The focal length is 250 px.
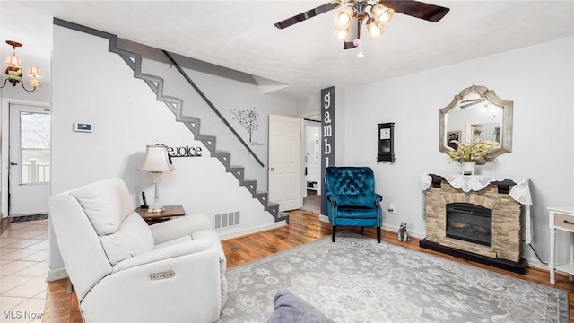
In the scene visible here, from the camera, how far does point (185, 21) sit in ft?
8.07

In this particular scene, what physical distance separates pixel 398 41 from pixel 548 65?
66.6 inches

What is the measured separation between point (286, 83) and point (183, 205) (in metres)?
2.71

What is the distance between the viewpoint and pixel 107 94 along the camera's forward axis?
2734mm

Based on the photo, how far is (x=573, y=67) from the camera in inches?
104

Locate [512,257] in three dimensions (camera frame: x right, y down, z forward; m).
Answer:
(2.51, 1.06, 2.77)

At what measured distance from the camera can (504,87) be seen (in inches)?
121

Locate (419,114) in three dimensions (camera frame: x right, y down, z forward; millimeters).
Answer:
(2024, -721, 3812)

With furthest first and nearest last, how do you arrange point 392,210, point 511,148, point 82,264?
point 392,210 > point 511,148 > point 82,264

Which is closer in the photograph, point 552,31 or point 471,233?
point 552,31

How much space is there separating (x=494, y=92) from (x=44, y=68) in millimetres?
6624

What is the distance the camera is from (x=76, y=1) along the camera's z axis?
2156 mm

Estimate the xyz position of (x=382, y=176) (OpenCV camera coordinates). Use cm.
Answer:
(163, 25, 426)

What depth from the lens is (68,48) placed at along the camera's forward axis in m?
2.50

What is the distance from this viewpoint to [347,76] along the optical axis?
404cm

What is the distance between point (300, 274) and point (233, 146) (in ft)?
9.43

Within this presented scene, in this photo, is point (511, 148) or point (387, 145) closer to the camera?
point (511, 148)

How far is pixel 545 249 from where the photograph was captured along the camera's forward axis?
111 inches

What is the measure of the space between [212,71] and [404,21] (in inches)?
129

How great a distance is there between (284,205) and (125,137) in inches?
134

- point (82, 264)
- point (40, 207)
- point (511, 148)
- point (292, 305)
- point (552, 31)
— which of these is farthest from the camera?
point (40, 207)

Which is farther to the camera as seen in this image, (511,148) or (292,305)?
(511,148)

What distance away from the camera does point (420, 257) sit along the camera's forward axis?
3.07m
